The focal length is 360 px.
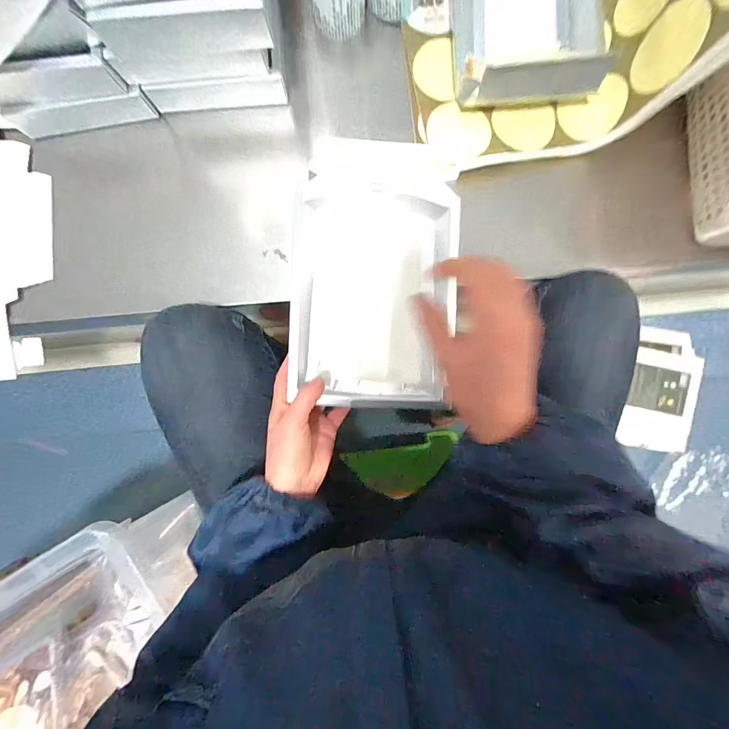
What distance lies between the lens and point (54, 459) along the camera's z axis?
972 mm

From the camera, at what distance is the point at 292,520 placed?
31.3cm

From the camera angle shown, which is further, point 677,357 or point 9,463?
point 9,463

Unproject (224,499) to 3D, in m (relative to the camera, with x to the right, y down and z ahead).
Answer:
(-0.128, 0.123, 0.334)

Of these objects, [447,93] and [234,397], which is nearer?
[234,397]

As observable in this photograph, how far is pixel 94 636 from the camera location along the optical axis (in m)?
0.62

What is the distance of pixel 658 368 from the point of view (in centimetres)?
81.1

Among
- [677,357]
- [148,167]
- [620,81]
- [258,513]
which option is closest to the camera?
[258,513]

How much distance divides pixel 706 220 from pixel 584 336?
0.22m

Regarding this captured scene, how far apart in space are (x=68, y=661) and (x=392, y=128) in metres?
0.99

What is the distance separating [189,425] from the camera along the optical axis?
1.241ft

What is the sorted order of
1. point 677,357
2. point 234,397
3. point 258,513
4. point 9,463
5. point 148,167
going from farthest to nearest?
point 9,463
point 677,357
point 148,167
point 234,397
point 258,513

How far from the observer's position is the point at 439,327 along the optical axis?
261 millimetres

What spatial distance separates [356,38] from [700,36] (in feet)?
1.26

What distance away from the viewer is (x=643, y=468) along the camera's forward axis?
2.677 feet

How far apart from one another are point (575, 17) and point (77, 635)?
1.15 metres

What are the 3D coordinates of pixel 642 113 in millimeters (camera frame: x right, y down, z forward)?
(315, -285, 411)

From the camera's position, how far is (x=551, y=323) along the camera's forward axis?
1.327 ft

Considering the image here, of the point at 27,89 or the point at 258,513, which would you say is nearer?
the point at 258,513

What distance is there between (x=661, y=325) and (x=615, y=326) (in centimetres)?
61.3

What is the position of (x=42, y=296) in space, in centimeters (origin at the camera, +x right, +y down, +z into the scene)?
(-41.1, -8.7, 46.8)

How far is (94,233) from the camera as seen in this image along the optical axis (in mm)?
501

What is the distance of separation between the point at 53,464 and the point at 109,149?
0.89 meters
